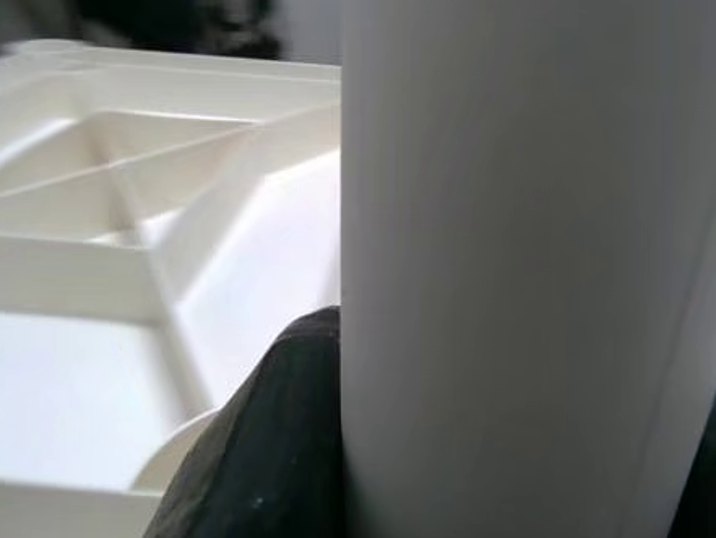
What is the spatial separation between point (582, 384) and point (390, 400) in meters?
0.017

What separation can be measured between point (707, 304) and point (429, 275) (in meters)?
0.023

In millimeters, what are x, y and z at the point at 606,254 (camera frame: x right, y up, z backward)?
(19, 1, -49)

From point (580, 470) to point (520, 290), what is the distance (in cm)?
1.8

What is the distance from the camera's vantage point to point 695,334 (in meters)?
0.052

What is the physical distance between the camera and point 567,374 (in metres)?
0.052

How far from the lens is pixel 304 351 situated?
7.1 cm

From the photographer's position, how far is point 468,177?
1.99 inches

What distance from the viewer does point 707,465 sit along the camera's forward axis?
5.9 centimetres

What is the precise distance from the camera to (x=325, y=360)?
0.229ft

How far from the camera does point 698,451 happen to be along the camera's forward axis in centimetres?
6.0

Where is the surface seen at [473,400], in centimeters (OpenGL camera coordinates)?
(1.0, -1.1, -5.5)

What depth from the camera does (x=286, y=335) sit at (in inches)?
2.90

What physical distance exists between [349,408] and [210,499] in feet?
0.048

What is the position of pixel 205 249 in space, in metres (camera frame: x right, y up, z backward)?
(-0.058, 0.008, -0.255)

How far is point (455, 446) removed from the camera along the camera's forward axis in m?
0.056

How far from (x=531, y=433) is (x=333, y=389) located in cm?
2.2
